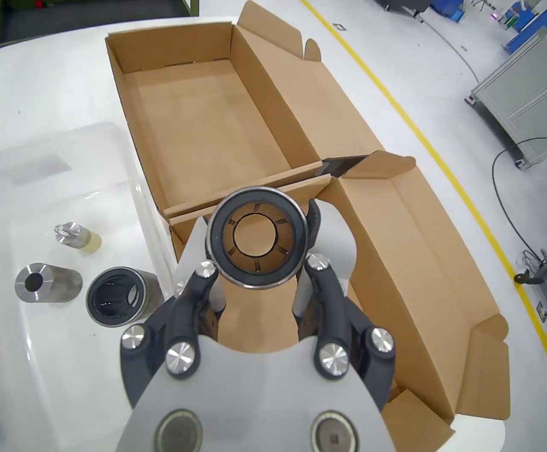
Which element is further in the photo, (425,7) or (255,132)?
(425,7)

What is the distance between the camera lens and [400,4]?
243.3 cm

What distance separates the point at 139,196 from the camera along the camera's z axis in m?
0.184

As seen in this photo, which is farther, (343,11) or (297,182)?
(343,11)

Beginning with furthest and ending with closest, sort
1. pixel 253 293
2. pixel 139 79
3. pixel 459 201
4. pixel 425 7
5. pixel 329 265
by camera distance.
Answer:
pixel 425 7
pixel 459 201
pixel 139 79
pixel 253 293
pixel 329 265

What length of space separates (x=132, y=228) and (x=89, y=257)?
0.190 ft

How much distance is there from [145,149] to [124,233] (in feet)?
0.386

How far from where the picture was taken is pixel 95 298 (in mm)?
175

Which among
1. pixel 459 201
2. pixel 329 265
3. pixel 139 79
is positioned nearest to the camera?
pixel 329 265

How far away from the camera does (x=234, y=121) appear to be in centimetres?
35.3

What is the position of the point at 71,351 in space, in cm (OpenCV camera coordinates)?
(-21.5, 14.7, 20.9)

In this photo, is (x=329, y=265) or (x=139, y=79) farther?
(x=139, y=79)

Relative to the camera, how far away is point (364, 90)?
1.539m

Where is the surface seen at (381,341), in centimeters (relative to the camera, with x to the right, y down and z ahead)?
(3.9, 4.2, 6.7)

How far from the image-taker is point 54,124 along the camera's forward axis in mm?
292

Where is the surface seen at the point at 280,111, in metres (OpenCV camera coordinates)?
(0.022, -0.168, 0.320)

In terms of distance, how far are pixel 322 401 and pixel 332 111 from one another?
45.0 centimetres

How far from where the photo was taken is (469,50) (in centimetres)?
285.0

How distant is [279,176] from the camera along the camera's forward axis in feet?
0.849

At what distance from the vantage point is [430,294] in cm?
29.0

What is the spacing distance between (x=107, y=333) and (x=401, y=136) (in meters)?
1.825

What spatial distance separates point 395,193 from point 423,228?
8.5 cm

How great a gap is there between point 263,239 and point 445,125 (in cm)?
225.7
